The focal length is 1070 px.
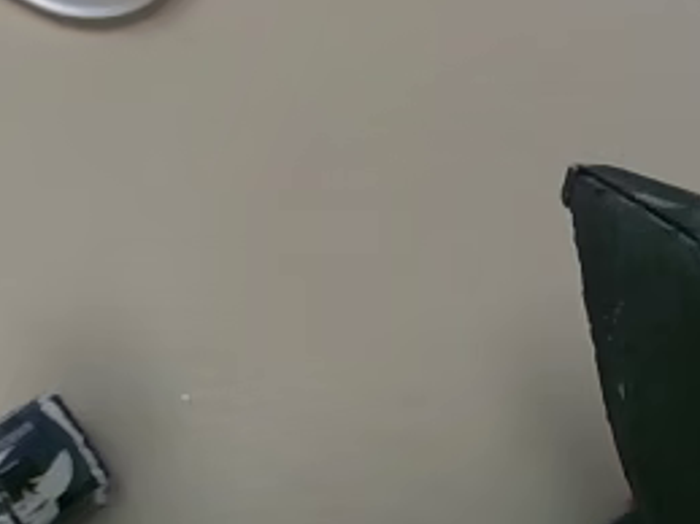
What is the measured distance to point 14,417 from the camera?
0.522 ft

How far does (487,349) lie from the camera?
185 millimetres

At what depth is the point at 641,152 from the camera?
0.21 meters

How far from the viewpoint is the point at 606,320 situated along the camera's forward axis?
11.9 centimetres

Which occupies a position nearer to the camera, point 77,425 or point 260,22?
point 77,425

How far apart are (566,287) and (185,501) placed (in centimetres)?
7.6

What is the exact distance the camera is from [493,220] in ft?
0.64

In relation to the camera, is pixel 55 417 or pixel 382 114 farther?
pixel 382 114

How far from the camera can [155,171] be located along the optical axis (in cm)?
18.2

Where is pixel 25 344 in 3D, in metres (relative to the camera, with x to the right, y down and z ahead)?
(-0.051, 0.013, 0.166)

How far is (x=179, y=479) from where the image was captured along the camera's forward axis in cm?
16.5

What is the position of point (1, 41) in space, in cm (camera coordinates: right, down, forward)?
(-6.3, -4.0, 18.3)

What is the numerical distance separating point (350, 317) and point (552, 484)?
1.61 inches

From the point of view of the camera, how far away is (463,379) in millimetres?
183

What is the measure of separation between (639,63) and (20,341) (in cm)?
13.0

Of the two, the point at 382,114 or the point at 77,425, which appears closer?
the point at 77,425

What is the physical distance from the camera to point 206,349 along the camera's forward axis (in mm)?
173

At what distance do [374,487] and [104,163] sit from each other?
69mm

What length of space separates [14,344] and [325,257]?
0.05 m

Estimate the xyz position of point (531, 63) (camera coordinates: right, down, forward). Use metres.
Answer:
(0.034, -0.038, 0.210)
